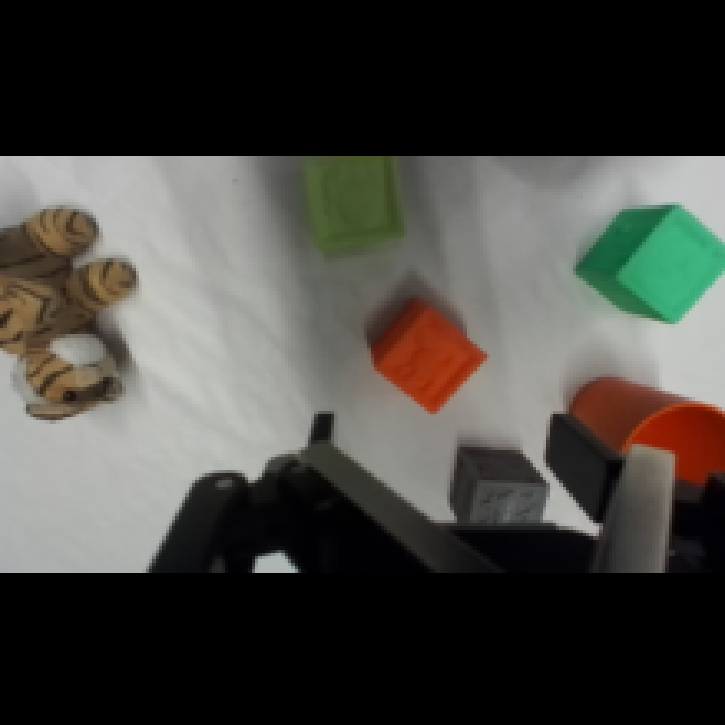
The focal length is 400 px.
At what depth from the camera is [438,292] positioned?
30.7 centimetres

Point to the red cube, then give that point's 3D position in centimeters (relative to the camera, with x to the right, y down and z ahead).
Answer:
(428, 352), at (4.4, -0.7, 26.5)

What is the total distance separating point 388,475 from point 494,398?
11.1 cm

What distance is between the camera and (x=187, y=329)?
1.003 feet

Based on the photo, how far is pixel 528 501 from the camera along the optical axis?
0.965 feet

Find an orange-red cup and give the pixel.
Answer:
[643,425]

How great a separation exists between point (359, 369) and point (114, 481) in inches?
8.99

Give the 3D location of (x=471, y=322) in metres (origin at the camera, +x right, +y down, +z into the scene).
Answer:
(0.085, -0.031, 0.314)

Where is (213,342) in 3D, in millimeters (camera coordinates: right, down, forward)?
(-115, -15, 309)

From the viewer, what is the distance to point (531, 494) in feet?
0.961

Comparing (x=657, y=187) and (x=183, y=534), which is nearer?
(x=183, y=534)

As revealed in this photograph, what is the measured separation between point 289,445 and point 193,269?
6.15 inches

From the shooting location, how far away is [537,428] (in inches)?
13.36

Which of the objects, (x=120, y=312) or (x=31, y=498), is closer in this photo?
(x=120, y=312)

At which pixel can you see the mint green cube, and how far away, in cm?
[653, 263], 25.3 cm

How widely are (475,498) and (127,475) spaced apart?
0.283 m

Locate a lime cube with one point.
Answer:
(355,203)

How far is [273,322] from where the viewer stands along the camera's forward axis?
1.007 ft

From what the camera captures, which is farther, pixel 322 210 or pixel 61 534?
pixel 61 534

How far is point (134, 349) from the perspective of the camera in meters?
0.308

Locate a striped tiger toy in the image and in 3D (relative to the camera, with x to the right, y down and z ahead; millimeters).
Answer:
(57, 309), at (-178, -31, 234)

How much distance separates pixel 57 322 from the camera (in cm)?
26.2

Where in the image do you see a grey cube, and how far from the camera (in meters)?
(498, 488), 0.292 meters
